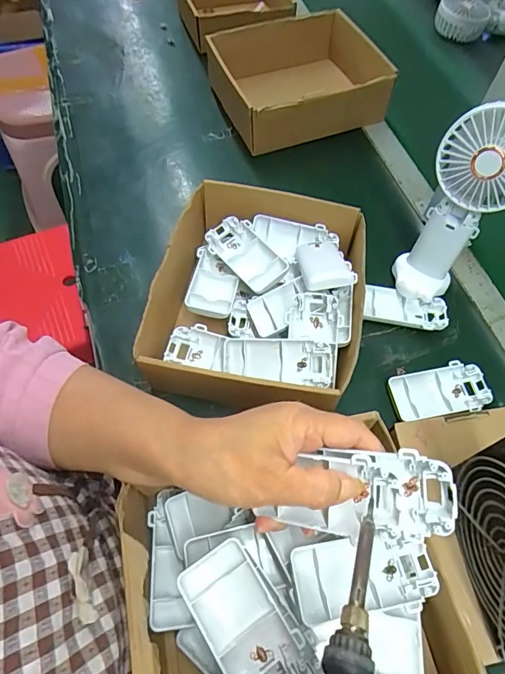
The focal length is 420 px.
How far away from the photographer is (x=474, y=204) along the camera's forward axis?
37.2cm

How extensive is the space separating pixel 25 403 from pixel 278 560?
0.684 ft

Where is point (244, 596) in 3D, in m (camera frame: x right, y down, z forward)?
(-0.005, 0.169, 0.283)

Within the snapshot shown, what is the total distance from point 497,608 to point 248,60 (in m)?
0.721

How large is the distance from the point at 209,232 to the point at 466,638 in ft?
1.303

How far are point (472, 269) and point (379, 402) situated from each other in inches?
7.92

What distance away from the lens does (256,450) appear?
0.245m

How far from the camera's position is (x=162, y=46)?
2.186 feet

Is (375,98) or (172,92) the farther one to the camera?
(172,92)

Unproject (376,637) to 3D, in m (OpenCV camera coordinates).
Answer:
(0.083, 0.200, 0.283)

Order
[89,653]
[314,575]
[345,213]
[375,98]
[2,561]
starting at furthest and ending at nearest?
1. [375,98]
2. [345,213]
3. [314,575]
4. [89,653]
5. [2,561]

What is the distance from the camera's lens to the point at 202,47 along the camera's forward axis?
0.643 meters

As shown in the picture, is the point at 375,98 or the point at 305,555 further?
the point at 375,98

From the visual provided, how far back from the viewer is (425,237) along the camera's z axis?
1.401 ft

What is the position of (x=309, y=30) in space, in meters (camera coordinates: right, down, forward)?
(0.084, -0.450, 0.608)

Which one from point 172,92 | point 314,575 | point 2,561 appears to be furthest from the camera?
point 172,92

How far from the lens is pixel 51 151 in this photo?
3.377 feet

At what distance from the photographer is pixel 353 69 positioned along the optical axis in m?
0.663

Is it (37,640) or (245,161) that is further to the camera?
(245,161)

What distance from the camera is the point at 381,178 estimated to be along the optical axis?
53.9 cm

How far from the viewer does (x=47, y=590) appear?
9.43 inches

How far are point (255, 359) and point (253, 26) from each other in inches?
19.41

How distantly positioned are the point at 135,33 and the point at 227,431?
28.78 inches
